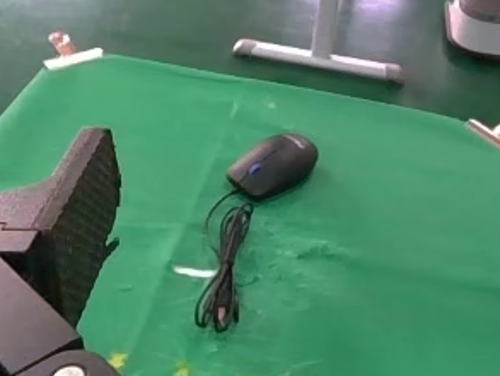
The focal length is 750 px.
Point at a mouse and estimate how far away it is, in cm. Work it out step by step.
Location: (275, 163)
Opposite edges: (259, 142), (287, 189)
Apparent size = √((287 − 259)² + (189 − 142)²) = 55 px
Physical size ≈ 5.6 cm
Depth = focal length × physical size ÷ apparent size = 750 × 5.6 ÷ 55 = 76.4 cm
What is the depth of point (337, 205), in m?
0.749
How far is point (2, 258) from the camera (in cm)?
11.2
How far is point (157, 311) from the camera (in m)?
0.615
